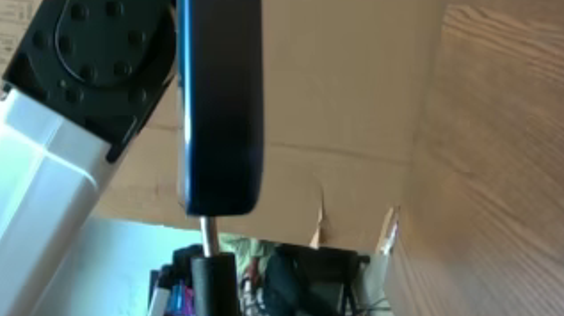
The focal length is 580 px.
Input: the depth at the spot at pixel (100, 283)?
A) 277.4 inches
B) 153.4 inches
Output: B) 153.4 inches
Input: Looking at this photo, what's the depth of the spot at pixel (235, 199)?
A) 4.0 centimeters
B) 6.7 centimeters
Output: B) 6.7 centimeters
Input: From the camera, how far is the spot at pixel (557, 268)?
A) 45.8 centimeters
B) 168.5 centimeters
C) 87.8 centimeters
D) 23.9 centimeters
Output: A) 45.8 centimeters
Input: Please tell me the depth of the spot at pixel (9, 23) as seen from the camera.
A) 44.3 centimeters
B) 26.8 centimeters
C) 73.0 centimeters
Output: C) 73.0 centimeters
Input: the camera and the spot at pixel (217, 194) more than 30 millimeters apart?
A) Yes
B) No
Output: A) Yes
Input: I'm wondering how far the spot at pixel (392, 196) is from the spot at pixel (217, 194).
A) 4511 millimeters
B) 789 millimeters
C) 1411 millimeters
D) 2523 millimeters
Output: B) 789 millimeters
